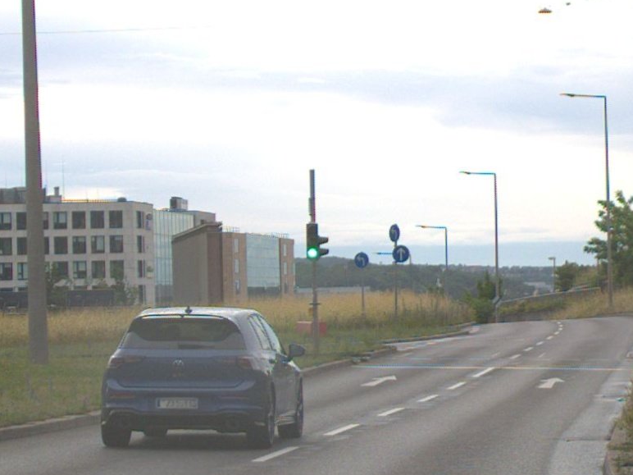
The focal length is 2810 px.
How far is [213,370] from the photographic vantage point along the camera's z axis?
90.6ft

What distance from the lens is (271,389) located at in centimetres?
2757

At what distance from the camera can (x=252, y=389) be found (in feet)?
90.1

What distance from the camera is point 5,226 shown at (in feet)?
229

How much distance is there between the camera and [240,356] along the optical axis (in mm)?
27621

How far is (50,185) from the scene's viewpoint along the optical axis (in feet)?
192

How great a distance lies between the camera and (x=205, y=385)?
27.6 metres

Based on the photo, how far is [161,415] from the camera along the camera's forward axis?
2775 cm

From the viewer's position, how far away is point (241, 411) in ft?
90.5
